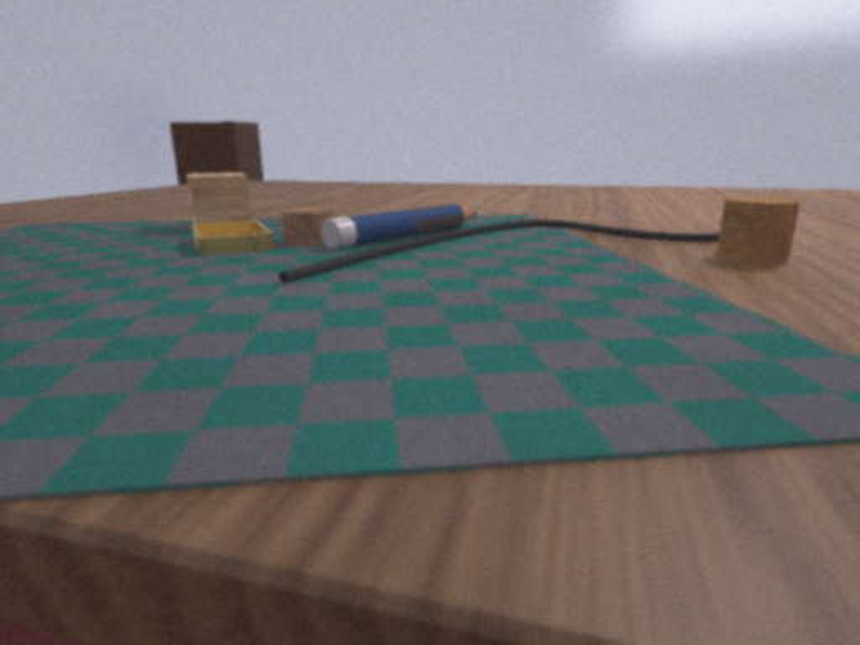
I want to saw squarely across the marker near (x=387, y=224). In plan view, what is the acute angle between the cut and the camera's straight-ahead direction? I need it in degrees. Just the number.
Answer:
47
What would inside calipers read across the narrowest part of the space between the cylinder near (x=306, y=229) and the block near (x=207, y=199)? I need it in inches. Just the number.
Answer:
2.4
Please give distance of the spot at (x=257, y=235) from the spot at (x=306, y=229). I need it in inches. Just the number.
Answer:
1.2
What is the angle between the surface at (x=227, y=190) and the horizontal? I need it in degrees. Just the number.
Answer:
90
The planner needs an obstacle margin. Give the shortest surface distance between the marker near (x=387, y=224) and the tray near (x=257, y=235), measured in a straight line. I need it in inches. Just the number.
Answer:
1.2
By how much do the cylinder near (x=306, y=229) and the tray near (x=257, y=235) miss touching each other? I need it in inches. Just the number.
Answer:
0.3
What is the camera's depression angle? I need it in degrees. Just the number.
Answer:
18
